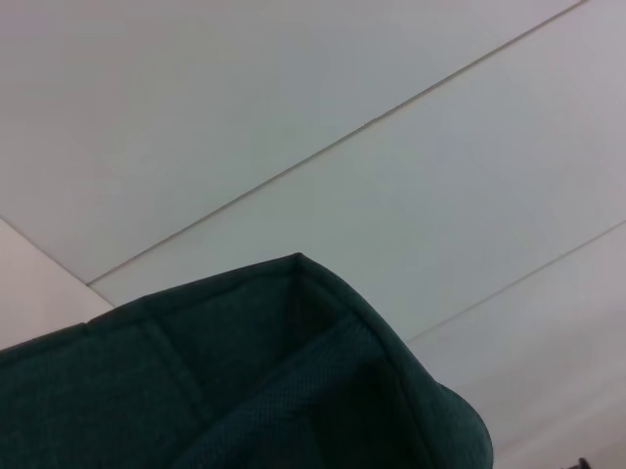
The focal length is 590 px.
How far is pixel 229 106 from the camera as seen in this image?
433mm

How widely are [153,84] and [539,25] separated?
308 mm

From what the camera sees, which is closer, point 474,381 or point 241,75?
point 241,75

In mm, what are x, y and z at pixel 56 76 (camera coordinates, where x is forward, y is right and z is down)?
(376, -156, -100)

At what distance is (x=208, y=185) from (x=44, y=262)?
13.8 centimetres

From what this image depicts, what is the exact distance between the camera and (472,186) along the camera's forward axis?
588 millimetres

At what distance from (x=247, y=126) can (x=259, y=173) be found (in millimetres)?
48

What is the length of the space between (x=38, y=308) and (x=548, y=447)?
1204mm

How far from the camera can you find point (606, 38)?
51.8 cm

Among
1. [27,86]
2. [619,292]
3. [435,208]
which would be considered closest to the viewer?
[27,86]

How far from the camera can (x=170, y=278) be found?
53.5 centimetres

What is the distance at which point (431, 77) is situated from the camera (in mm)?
480

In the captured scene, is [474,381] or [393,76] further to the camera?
[474,381]

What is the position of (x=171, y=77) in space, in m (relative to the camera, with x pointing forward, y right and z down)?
(0.402, -0.091, -0.107)

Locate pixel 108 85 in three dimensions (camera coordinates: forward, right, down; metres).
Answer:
(0.391, -0.129, -0.099)

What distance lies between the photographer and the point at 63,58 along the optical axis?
0.369m

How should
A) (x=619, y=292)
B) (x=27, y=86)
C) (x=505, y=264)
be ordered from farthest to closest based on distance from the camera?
1. (x=619, y=292)
2. (x=505, y=264)
3. (x=27, y=86)

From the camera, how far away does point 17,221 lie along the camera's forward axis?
0.439 m

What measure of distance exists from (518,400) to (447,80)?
2.385 feet

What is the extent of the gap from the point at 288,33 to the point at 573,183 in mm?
388

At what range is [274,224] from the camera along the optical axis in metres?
0.530

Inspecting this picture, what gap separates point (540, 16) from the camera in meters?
0.478

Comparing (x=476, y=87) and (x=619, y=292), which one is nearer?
(x=476, y=87)
